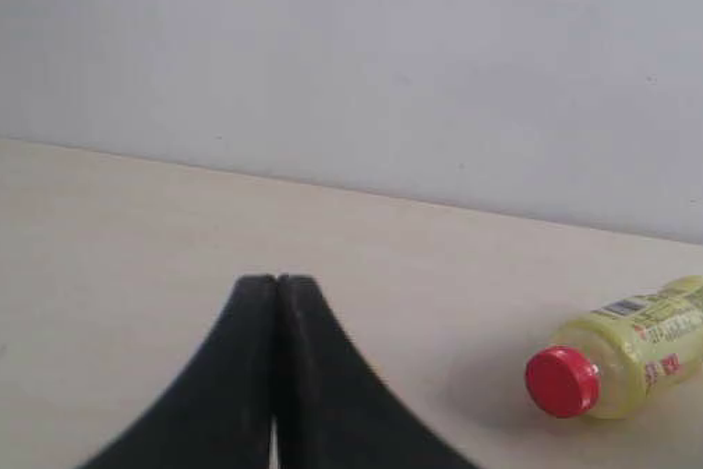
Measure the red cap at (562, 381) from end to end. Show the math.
Actual size ≈ 4.1 cm
Edge pixels: (562, 346), (562, 416)
Apparent size = 416 − 346 = 70 px
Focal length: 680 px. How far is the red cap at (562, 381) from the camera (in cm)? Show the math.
Distance = focal length × actual size ÷ apparent size = 680 × 4.1 ÷ 70 = 39.8 cm
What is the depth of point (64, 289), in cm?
49.2
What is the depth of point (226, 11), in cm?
63.5
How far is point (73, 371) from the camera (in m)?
0.419
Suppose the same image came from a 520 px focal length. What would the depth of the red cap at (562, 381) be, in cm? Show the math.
Distance = focal length × actual size ÷ apparent size = 520 × 4.1 ÷ 70 = 30.5 cm
